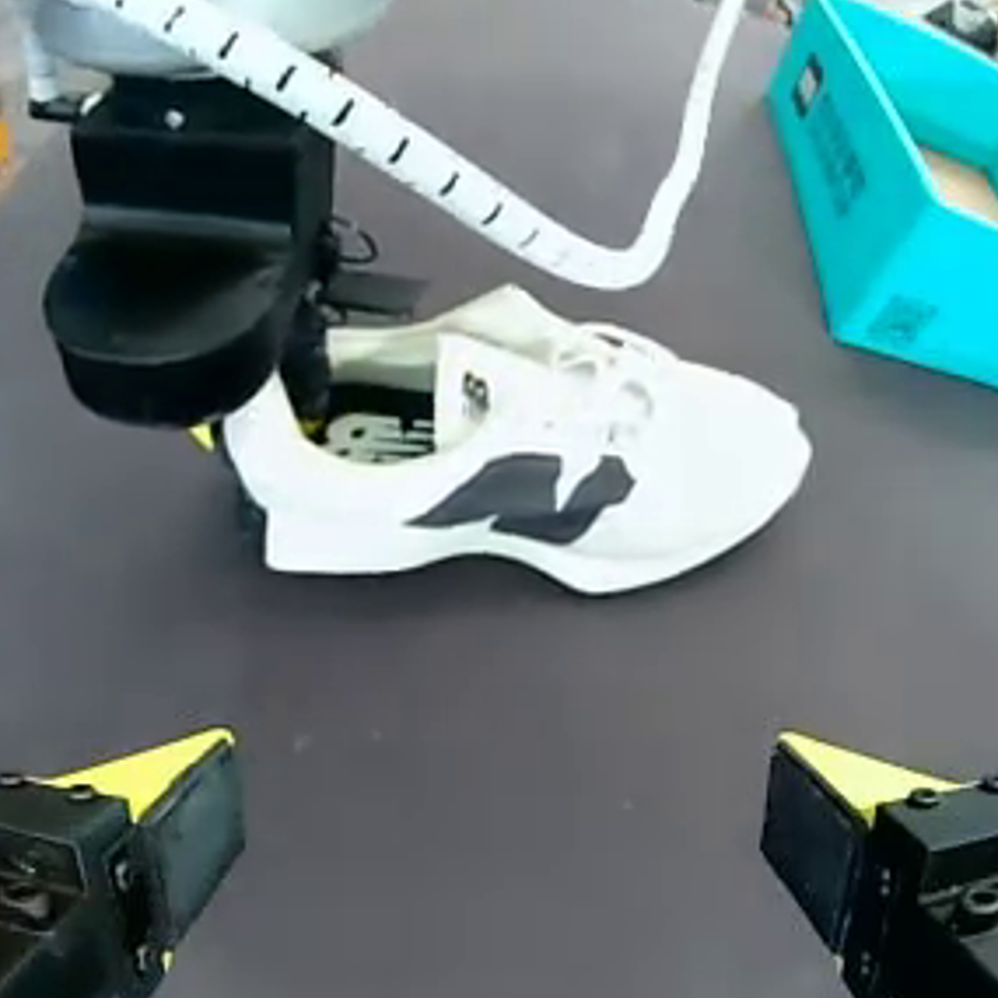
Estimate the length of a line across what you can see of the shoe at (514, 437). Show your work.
True span ≈ 12.1 cm
Endpoints: (506, 559), (525, 297)
Span in pixels = √((525 - 506)² + (559 - 297)²) = 263 px
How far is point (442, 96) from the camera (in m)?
0.569
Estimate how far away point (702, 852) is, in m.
0.307
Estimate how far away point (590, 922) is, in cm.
28.5
